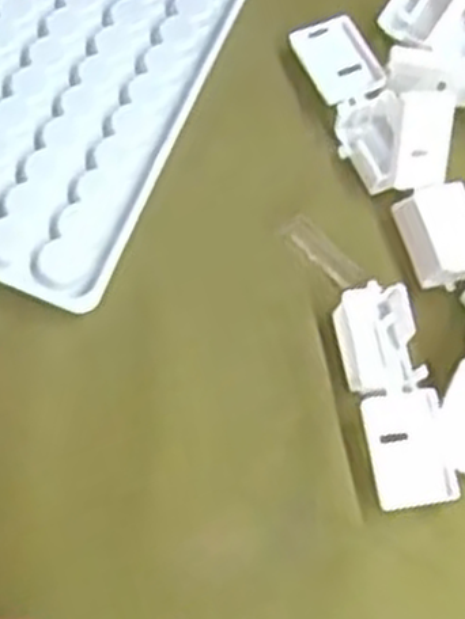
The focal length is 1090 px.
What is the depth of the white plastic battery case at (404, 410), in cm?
27.7
